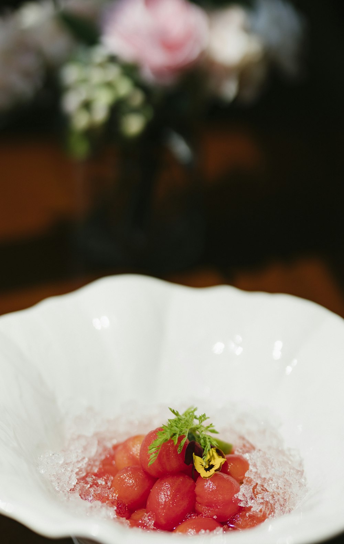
**distance from the dark vase near (148, 210) to the green leaf garnish near (185, 430) in cm? Leave out the unit.**
38

**What depth would a depth sensor at the camera report for the green leaf garnish in cm? Leave out the unit.**
43

**From the camera's point of view, which is nearer: the point at (14, 135) or the shaved ice bed?**
shaved ice bed

**I'd like the distance from the camera to the dark vase. I need it in cm. Leave out the unit.**
78

**Depth reading at the plated dessert in cm? Leave out the unit.**
42

**what is distance between the point at (14, 135) and the plated dessert near (184, 480)
I need it in cm. Leave out the unit.**
78

**what is distance of the point at (337, 204) to the camera
I need it in cm. Leave out the unit.**
95

**Determine whether the watermelon ball near (171, 500) is located at a distance greater than 80 centimeters from the camera. Answer yes or no.**
No.

